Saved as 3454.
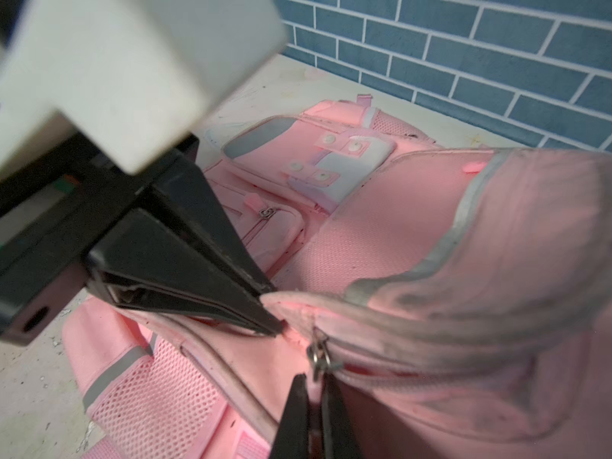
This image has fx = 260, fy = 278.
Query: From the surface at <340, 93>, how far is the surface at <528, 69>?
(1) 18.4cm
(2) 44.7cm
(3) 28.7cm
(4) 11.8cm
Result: (3) 28.7cm
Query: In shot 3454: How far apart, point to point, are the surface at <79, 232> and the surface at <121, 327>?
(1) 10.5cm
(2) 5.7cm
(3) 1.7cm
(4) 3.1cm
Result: (1) 10.5cm
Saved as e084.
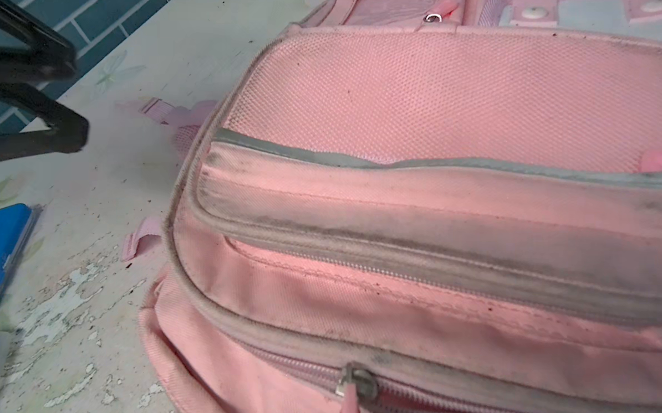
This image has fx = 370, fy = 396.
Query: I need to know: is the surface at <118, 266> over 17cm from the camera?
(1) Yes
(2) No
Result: (1) Yes
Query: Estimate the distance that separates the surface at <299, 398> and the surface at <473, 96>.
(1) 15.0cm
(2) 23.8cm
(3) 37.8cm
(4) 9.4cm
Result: (1) 15.0cm
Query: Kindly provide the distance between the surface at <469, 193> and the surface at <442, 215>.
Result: 1.4cm
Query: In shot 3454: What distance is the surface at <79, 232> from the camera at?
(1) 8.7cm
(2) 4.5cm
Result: (1) 8.7cm
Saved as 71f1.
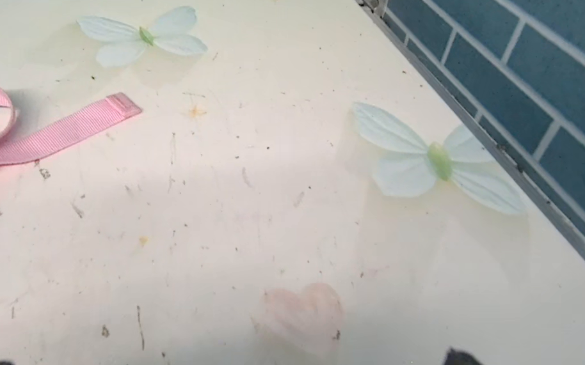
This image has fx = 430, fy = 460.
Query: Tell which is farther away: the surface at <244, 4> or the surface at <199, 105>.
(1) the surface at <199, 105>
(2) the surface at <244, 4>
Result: (2) the surface at <244, 4>
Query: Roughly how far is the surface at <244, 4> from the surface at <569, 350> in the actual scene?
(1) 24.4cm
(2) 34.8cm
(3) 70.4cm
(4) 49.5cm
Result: (2) 34.8cm
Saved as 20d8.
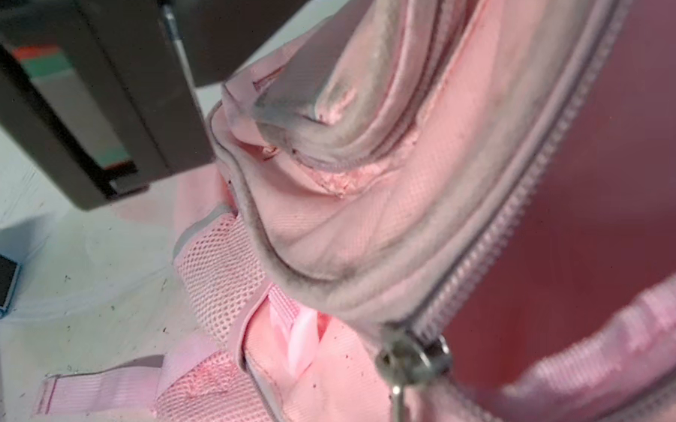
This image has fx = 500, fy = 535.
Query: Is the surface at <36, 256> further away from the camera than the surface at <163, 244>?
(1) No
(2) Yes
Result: (2) Yes
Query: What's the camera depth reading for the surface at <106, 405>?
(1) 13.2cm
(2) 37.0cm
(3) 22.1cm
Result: (2) 37.0cm
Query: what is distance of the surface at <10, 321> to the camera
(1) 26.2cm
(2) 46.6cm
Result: (2) 46.6cm
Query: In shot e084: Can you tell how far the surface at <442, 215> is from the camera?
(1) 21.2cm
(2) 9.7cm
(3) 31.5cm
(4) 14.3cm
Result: (4) 14.3cm
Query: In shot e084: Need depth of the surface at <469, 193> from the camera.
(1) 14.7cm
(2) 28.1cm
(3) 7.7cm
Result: (1) 14.7cm
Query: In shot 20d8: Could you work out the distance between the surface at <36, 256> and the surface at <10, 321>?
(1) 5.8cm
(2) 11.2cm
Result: (1) 5.8cm
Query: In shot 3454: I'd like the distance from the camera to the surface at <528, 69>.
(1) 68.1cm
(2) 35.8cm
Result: (2) 35.8cm
